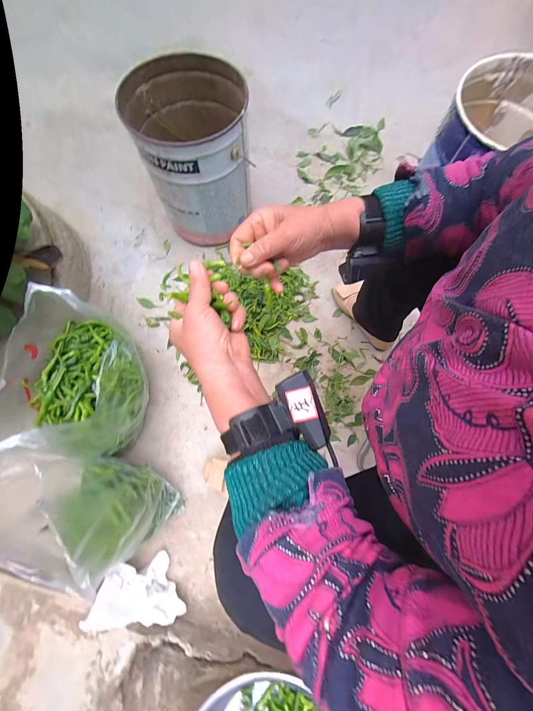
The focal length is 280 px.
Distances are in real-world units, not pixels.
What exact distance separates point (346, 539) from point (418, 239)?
1.095ft

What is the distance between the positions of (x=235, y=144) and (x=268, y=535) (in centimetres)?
78.5

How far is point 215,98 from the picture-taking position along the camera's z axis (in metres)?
0.743

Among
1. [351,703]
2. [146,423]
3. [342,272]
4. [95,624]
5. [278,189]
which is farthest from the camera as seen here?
[278,189]

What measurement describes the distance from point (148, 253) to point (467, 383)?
0.969 metres

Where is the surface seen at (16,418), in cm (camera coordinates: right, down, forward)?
(-65.9, 16.7, 74.0)

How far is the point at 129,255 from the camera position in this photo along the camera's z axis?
928 mm

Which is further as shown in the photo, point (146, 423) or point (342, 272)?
point (146, 423)

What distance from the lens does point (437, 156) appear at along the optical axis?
2.361 feet

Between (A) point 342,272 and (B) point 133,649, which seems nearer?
(A) point 342,272

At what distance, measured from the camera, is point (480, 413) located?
0.506 ft

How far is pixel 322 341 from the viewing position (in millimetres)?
835

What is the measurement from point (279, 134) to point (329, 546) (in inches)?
48.48

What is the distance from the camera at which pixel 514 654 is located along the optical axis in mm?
108

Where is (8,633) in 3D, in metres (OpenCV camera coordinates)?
(-0.521, 0.563, 0.568)

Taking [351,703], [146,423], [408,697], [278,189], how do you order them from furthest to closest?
[278,189], [146,423], [351,703], [408,697]

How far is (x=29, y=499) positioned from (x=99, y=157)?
3.600 feet

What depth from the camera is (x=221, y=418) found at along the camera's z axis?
0.255 meters

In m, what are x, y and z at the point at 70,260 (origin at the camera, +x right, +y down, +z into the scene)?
(-0.581, -0.282, 0.832)

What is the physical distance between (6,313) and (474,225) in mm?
885

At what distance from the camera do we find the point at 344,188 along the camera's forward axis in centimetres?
98.4

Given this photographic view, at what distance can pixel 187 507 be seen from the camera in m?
0.703

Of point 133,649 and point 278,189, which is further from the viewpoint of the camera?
point 278,189
